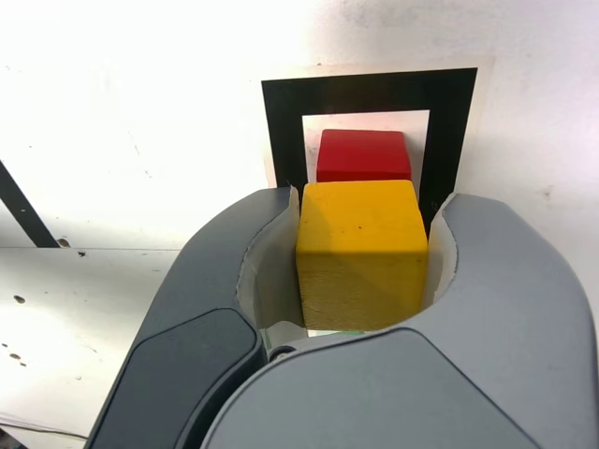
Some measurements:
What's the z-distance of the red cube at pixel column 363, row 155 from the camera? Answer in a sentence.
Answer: Looking through the camera, the red cube at pixel column 363, row 155 is about 16.4 cm away.
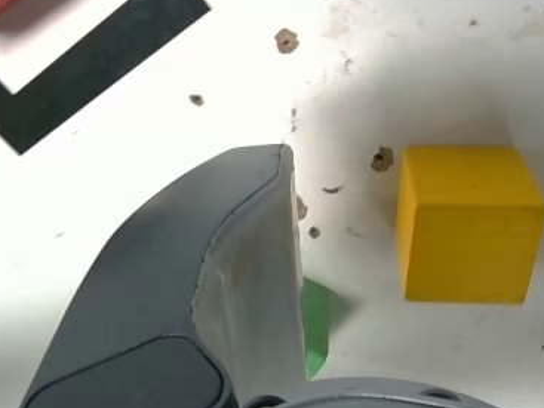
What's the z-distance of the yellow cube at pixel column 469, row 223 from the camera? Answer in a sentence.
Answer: Looking through the camera, the yellow cube at pixel column 469, row 223 is about 17.3 cm away.
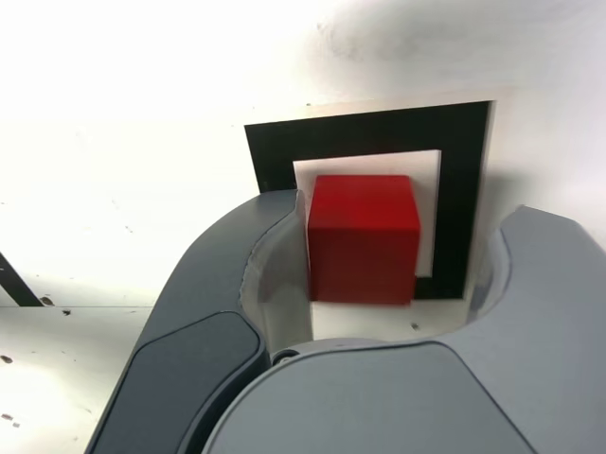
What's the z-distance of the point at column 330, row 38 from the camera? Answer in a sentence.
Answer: Looking through the camera, the point at column 330, row 38 is about 13.2 cm away.
